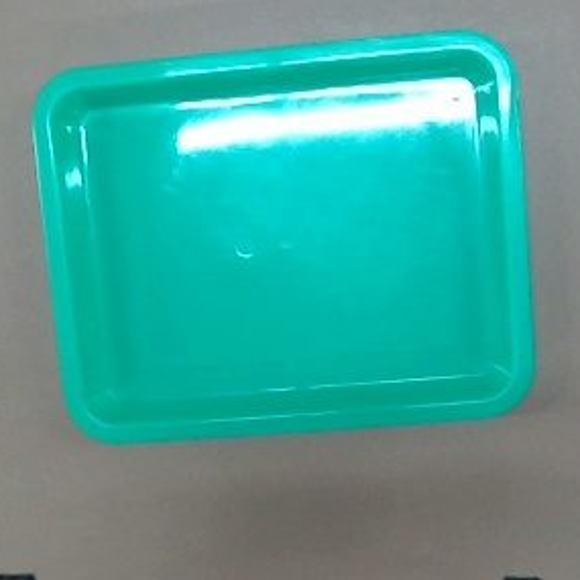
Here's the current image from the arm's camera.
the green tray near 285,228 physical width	13 in
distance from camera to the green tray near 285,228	22 in
